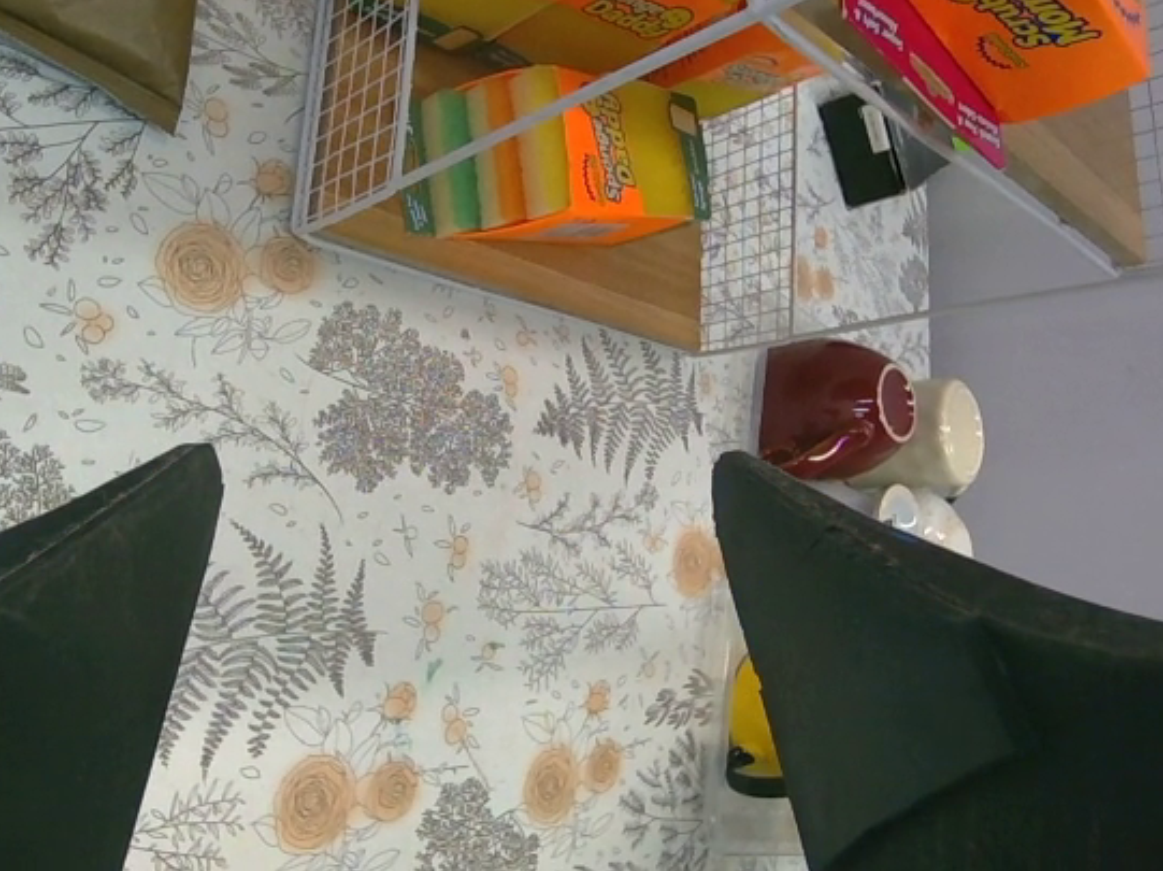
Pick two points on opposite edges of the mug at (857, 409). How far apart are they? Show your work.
Physical size ≈ 10.5 cm
Edges: (762, 409), (914, 409)
Size in the image = 914 - 762 = 152 px
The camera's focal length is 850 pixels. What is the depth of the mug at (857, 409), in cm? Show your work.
Depth = focal length × physical size / size in the image = 850 × 10.5 / 152 = 58.7 cm
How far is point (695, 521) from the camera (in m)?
0.558
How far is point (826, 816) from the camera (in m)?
0.102
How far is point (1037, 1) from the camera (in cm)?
22.5
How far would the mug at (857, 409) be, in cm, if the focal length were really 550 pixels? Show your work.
Depth = focal length × physical size / size in the image = 550 × 10.5 / 152 = 38.0 cm
